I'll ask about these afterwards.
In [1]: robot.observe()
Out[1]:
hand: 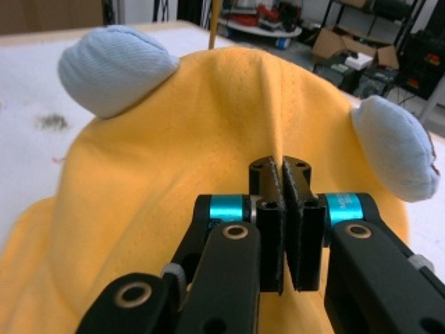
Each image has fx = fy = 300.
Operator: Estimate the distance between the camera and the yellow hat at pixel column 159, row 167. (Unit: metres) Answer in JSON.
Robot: {"value_m": 0.163}
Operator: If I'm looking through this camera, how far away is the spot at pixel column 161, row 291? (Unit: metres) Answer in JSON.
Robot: {"value_m": 0.054}
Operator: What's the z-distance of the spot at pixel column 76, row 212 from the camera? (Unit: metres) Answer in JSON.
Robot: {"value_m": 0.154}
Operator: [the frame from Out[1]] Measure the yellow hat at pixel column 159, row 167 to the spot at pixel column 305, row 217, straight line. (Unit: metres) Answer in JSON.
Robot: {"value_m": 0.102}
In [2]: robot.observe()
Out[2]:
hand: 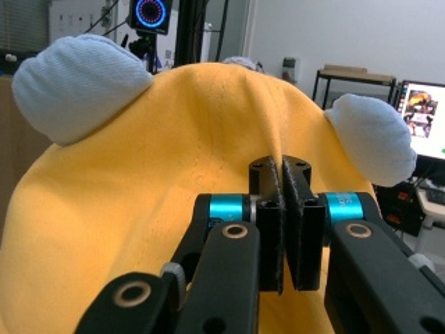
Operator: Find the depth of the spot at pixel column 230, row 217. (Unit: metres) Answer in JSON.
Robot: {"value_m": 0.085}
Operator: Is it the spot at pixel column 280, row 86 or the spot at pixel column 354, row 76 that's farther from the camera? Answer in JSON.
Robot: {"value": "spot at pixel column 354, row 76"}
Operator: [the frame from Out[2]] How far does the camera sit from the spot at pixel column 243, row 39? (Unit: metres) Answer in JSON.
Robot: {"value_m": 3.358}
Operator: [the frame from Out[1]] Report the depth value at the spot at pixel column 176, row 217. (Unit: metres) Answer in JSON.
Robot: {"value_m": 0.137}
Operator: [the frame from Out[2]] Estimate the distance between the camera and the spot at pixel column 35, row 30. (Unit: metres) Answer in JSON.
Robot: {"value_m": 2.471}
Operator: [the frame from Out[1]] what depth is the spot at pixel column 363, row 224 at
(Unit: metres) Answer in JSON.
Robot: {"value_m": 0.069}
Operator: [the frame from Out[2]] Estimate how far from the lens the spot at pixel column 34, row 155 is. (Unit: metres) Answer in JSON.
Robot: {"value_m": 1.549}
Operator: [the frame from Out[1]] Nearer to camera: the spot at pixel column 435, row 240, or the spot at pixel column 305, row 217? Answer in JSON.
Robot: {"value": "spot at pixel column 305, row 217"}
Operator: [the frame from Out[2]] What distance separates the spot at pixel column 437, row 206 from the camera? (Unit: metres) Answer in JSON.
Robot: {"value_m": 1.171}
